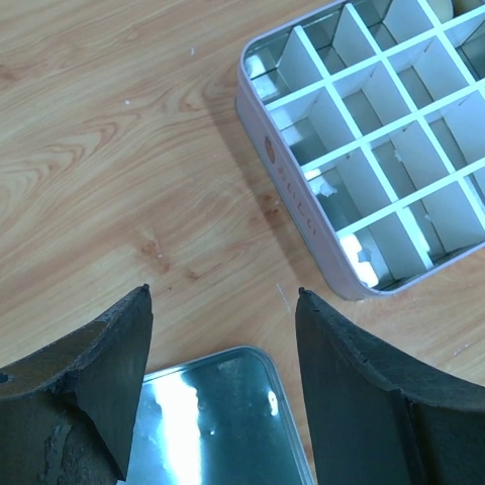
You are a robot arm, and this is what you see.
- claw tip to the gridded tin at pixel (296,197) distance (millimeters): 156
